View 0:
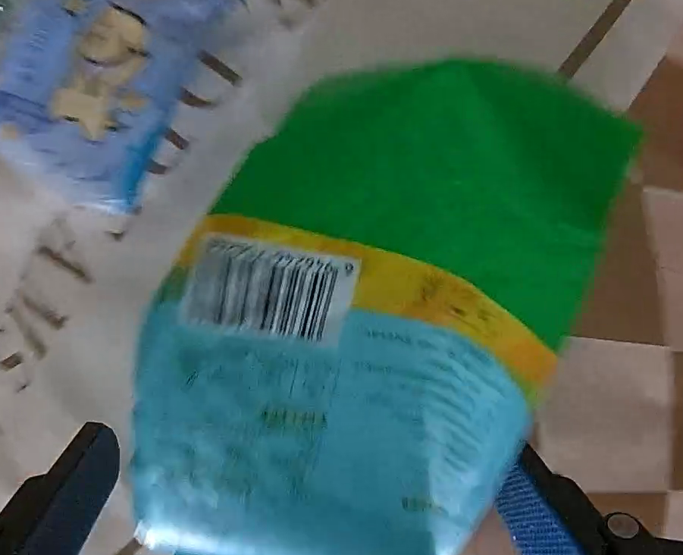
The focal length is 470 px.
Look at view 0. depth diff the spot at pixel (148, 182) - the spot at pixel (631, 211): 0.9 inches
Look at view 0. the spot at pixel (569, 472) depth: 4.4 inches
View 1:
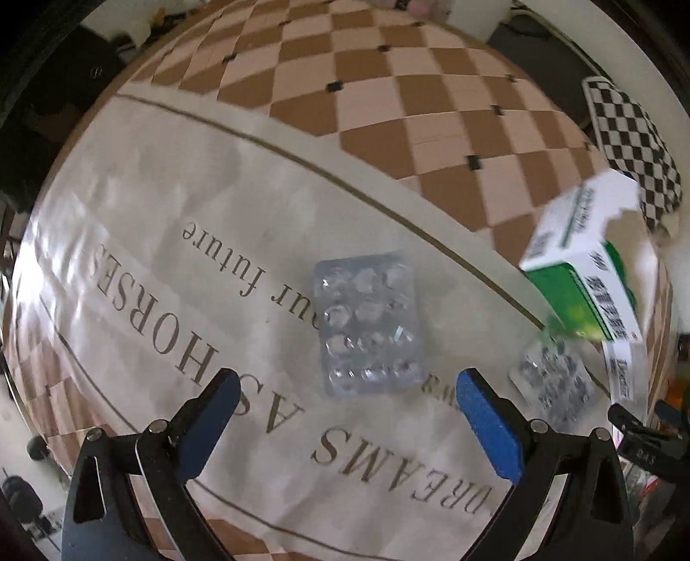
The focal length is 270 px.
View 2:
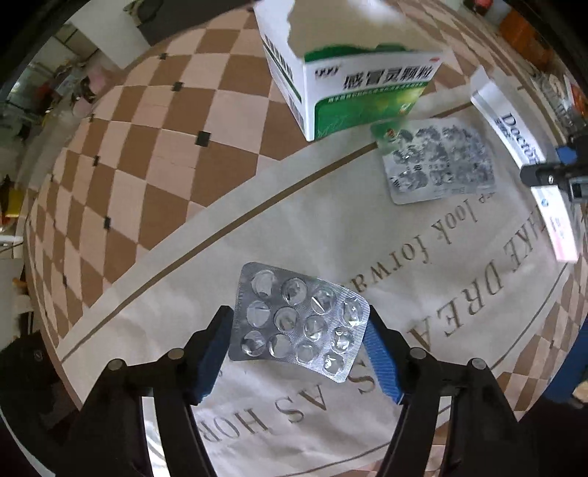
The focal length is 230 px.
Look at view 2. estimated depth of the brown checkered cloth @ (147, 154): 7.6 inches
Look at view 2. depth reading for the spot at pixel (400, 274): 6.7 inches
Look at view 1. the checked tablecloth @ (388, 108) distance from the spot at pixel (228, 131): 5.5 inches
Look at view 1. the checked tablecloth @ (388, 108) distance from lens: 7.6 inches
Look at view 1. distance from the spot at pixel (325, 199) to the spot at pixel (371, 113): 3.8 inches
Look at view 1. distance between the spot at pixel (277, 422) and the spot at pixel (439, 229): 7.0 inches
